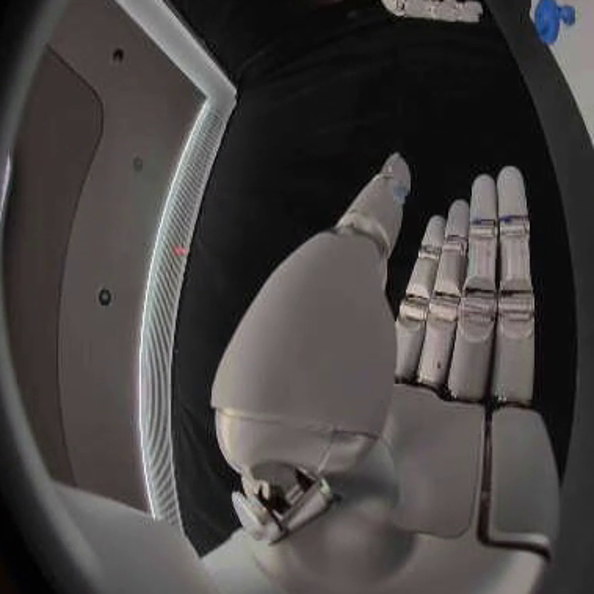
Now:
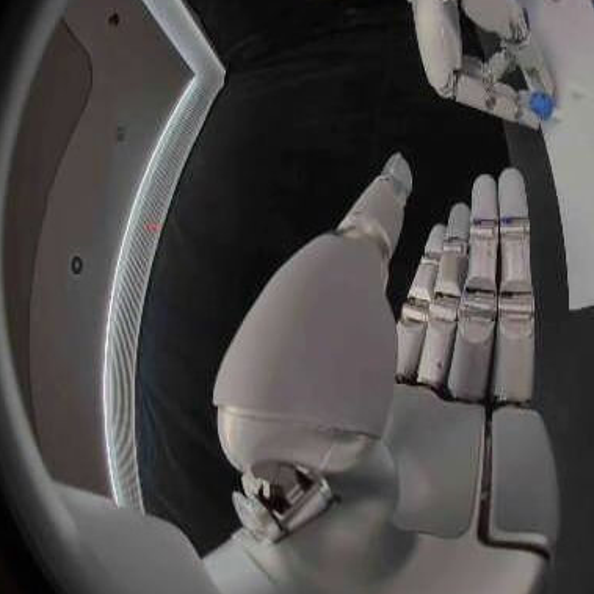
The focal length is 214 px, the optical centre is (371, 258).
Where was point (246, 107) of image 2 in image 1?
[261, 122]
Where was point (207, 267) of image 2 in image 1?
[235, 285]
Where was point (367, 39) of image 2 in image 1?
[376, 39]
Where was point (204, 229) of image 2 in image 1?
[229, 248]
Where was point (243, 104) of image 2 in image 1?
[258, 120]
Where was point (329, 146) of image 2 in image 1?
[350, 151]
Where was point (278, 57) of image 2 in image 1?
[287, 69]
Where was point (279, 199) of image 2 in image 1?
[304, 211]
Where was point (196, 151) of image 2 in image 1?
[215, 172]
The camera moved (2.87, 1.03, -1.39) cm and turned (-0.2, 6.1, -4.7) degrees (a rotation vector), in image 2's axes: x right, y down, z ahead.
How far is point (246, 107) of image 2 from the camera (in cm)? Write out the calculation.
Same point in image 1: (261, 122)
Lens distortion: too large to triangulate
Depth by eye ≈ 108.8 cm
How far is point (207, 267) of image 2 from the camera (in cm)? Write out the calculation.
Same point in image 1: (235, 285)
Lens distortion: too large to triangulate
Depth by eye ≈ 79.2 cm
